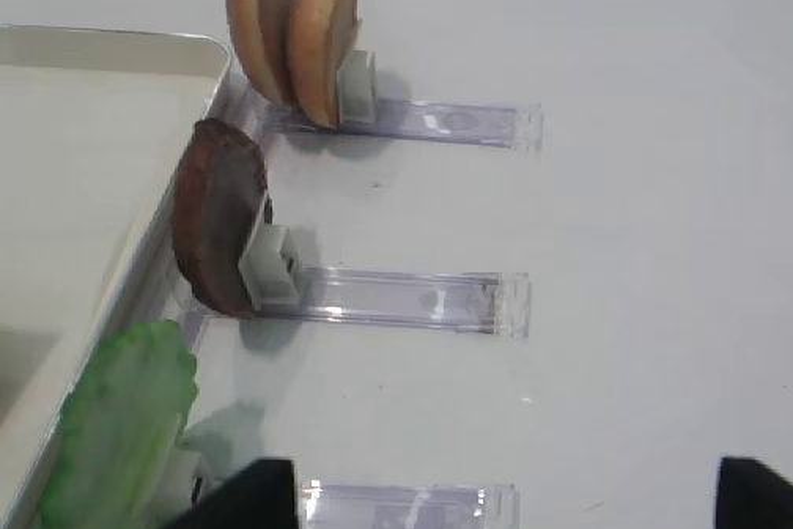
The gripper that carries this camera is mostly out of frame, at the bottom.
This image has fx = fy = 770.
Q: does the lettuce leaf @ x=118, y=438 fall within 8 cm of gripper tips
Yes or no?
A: no
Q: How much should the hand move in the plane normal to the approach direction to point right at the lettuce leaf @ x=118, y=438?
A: left: 13.1 cm, down: 5.6 cm
